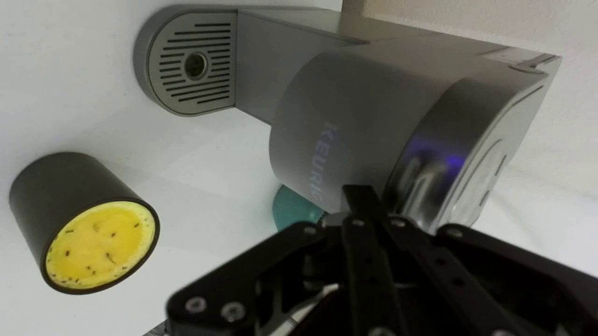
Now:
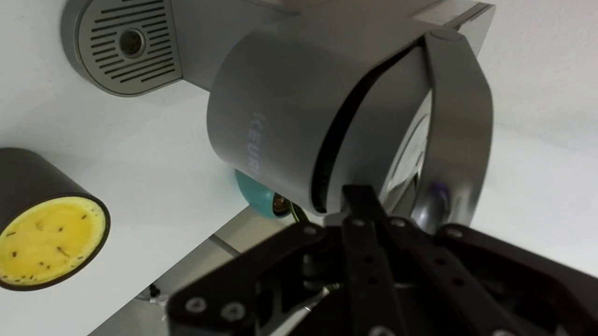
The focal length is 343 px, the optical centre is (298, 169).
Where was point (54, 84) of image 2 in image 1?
[123, 98]
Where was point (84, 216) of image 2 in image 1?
[136, 225]
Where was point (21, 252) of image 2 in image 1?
[74, 252]
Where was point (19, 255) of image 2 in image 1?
[71, 255]
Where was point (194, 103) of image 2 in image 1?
[244, 131]
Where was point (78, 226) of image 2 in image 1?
[129, 234]
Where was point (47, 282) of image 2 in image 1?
[89, 288]
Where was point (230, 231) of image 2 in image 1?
hidden
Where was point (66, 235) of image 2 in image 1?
[116, 241]
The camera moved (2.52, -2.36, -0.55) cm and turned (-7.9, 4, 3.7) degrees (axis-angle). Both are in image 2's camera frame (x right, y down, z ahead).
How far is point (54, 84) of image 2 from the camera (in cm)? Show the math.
Same point in image 1: (123, 98)
Lens distortion: small
With the camera's turn undone = (123, 98) rotated by (7.9, -4, -3.7) degrees = (78, 56)
Disparity in y = 56 - 84 = -28 px
Pixels from centre = 56 - 169 = -113 px
Depth = (focal length × move down - pixels from centre × move ahead) / disparity = (343 × (-2.36) - (-113) × (-0.55)) / (-28) = (-809.48 - 62.15) / (-28) = -871.63 / (-28) = 31.1 cm
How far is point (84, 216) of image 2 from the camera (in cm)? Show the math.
Same point in image 1: (136, 225)
Lens distortion: small
With the camera's turn undone = (136, 225) rotated by (7.9, -4, -3.7) degrees = (111, 190)
Disparity in x = 111 - 84 = 27 px
Pixels from centre = 111 - 298 = -187 px
Depth = (focal length × move right - pixels from centre × move ahead) / disparity = (343 × 2.52 - (-187) × (-0.55)) / 27 = (864.36 - 102.85) / 27 = 761.51 / 27 = 28.2 cm
